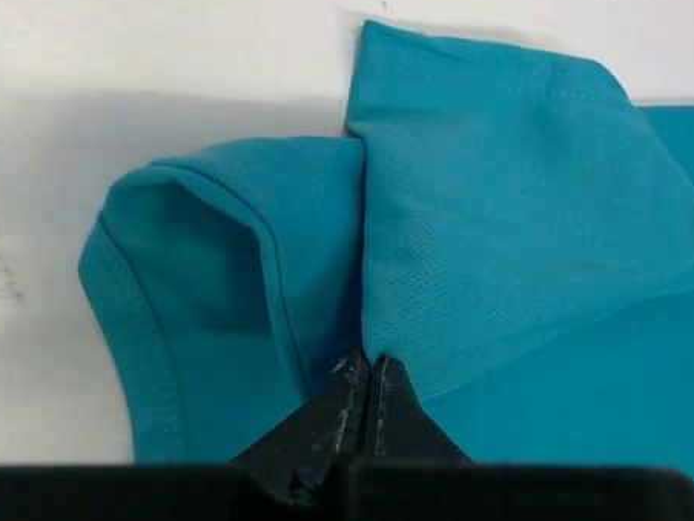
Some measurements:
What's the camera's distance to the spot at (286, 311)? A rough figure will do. ~165 millimeters
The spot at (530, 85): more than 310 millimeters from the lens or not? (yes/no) no
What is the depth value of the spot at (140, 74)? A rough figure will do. ~170 millimeters
